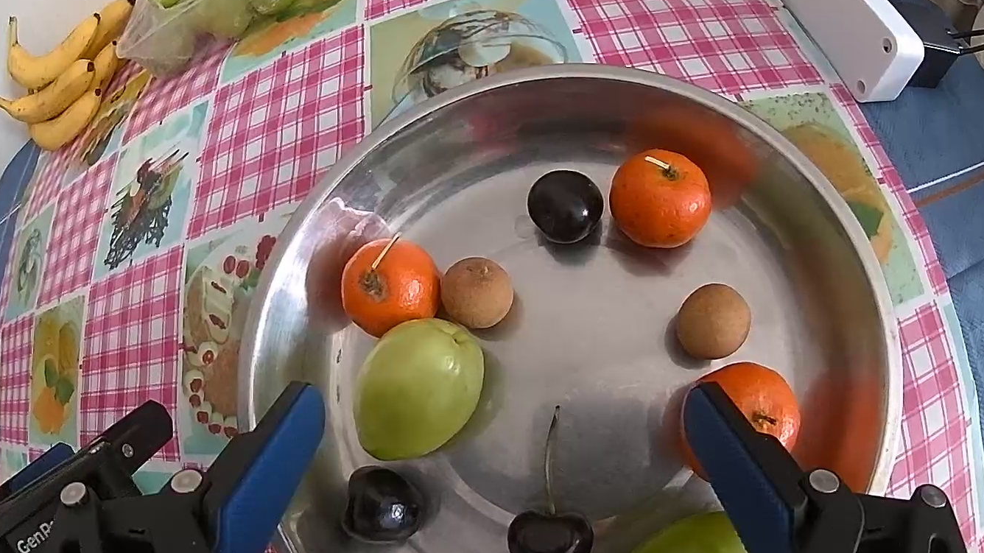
Q: Can you tell me whether the green apple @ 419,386 or the dark plum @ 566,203 is smaller in real life?
A: The dark plum.
Q: The spot occupied by the dark plum @ 566,203 is where the green apple @ 419,386 needs to end up; what move in the camera's left/right, up/down and forward/back directions gets it there?
A: 4.7 centimeters to the right, 5.6 centimeters up, 2.9 centimeters forward.
